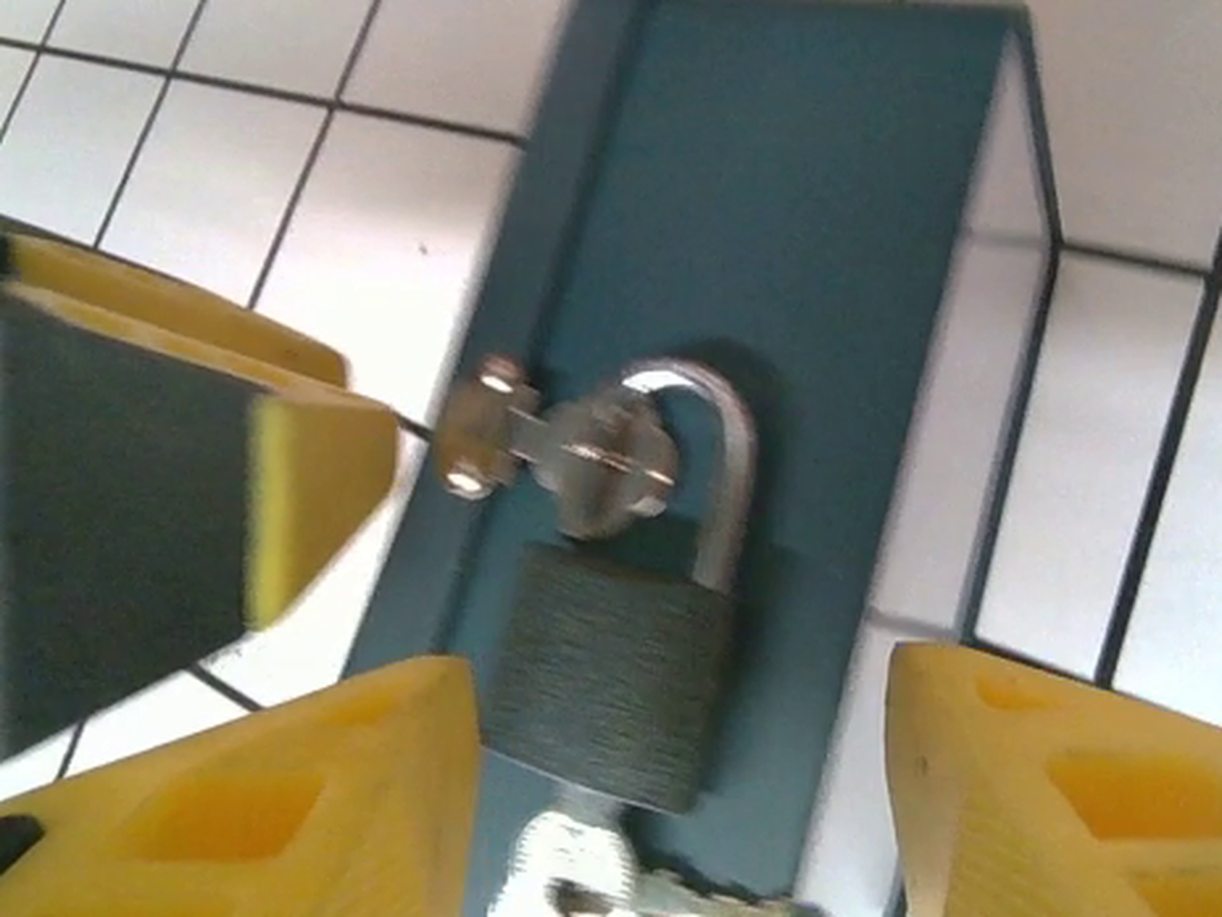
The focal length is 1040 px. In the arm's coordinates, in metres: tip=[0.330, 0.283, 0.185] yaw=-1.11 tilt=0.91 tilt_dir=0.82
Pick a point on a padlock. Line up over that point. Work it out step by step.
Padlock: at (604, 699)
Where the gripper would land: (828, 708)
Offset right in the picture ≈ -0.027 m
Offset up in the picture ≈ 0.002 m
Picture right, in the arm's axes = (cos(yaw), sin(yaw)) = (cos(-1.11), sin(-1.11)) = (0.445, -0.896)
Picture up, in the arm's axes = (-sin(yaw), cos(yaw)) = (0.896, 0.445)
Move = offset right * picture right + offset up * picture up = -0.027 * (0.445, -0.896) + 0.002 * (0.896, 0.445) = (-0.010, 0.025) m
New position = tip + move = (0.330, 0.283) + (-0.010, 0.025) = (0.320, 0.308) m
Length of the move = sqrt((-0.010)^2 + 0.025^2) = 0.027 m
Lined up before moving (within 0.02 m)? 0.027 >= 0.02, so no
